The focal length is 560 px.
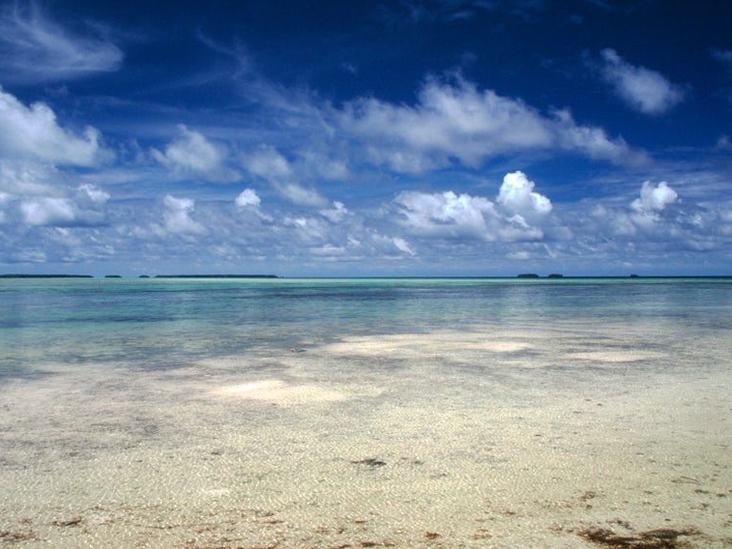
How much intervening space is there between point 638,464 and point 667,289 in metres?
77.0

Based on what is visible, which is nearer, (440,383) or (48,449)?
(48,449)

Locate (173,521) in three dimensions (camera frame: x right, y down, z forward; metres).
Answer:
(-1.29, 1.66, 3.81)

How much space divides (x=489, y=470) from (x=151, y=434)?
3492 millimetres

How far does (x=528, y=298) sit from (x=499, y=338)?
3140 cm

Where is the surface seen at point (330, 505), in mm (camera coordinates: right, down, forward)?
(-254, 1654, 4058)

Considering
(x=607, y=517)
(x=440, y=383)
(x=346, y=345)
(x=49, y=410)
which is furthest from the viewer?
(x=346, y=345)

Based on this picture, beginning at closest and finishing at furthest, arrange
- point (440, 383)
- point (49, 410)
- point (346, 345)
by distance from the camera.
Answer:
point (49, 410) → point (440, 383) → point (346, 345)

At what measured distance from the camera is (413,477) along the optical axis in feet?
14.9

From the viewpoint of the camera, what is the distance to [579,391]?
7882 mm

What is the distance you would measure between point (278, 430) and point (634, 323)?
17.6 metres

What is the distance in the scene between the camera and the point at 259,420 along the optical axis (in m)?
6.47

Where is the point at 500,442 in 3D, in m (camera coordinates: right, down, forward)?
(1.31, 1.64, 5.49)

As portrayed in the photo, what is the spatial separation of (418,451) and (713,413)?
3788 mm

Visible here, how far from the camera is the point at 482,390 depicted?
813 cm

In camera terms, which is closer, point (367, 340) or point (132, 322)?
point (367, 340)

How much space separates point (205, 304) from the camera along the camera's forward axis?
36322mm

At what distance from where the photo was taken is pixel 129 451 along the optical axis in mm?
5307

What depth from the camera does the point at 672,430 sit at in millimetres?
5813

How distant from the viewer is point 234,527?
12.2 feet

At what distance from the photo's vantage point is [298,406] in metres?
7.23

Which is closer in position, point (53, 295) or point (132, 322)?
point (132, 322)

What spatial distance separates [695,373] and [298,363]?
6996 millimetres
